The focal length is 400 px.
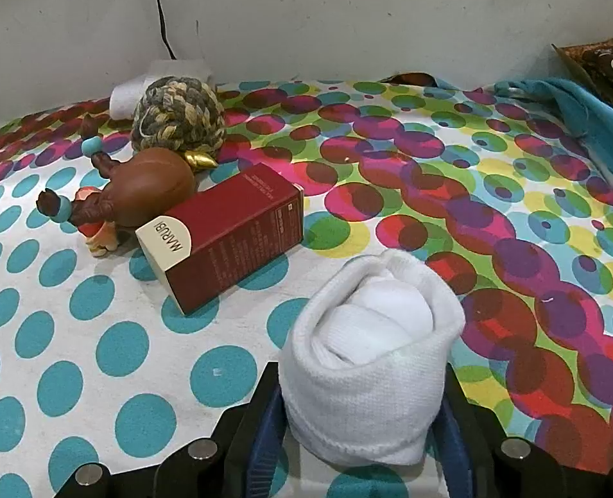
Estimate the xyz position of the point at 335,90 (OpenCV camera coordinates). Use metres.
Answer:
(0.018, -0.115, 0.271)

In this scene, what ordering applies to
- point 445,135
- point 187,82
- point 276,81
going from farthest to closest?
point 276,81 > point 445,135 > point 187,82

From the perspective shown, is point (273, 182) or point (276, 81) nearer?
point (273, 182)

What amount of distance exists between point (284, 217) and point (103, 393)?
0.317ft

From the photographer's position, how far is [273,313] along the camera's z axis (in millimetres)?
146

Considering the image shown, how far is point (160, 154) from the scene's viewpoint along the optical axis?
0.526 ft

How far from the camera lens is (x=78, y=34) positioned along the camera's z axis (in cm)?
26.1

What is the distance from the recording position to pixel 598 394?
11.0 cm

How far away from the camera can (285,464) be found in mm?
107

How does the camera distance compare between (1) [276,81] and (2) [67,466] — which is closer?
(2) [67,466]

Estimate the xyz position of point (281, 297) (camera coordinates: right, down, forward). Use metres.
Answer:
(-0.010, 0.018, 0.150)

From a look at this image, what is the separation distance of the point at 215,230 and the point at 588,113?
0.803 ft

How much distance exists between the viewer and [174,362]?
0.438 feet

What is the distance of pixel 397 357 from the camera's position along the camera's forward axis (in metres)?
0.081

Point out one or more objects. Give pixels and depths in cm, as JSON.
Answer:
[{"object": "dark red carton", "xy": [231, 235], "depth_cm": 13.9}, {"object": "brown figurine", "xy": [147, 183], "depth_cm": 15.1}, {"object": "woven ball", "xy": [177, 112], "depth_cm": 17.2}, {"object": "rolled white sock", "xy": [373, 343], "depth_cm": 8.9}]

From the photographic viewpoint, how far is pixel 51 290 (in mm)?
159

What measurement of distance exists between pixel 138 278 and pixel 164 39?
0.214 m

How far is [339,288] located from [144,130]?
132 mm
